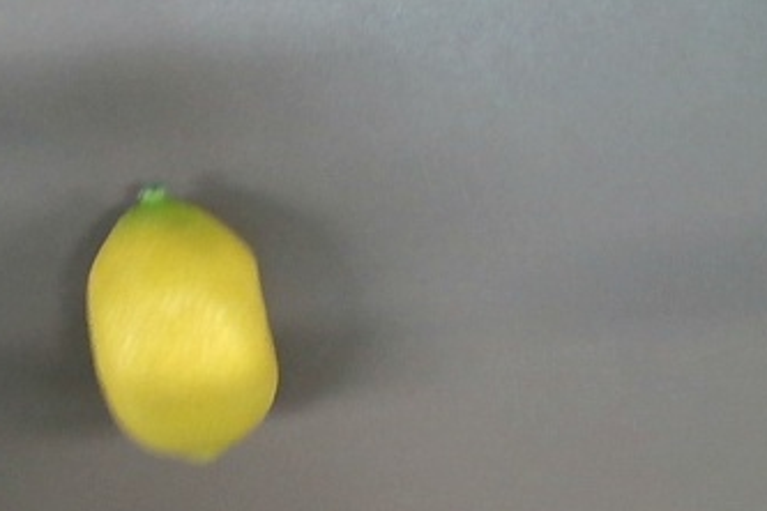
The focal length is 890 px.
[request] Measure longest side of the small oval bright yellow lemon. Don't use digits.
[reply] Ten centimetres
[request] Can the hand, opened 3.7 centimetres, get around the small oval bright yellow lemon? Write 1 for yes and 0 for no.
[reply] 0
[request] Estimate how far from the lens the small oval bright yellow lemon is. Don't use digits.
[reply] Twenty-nine centimetres
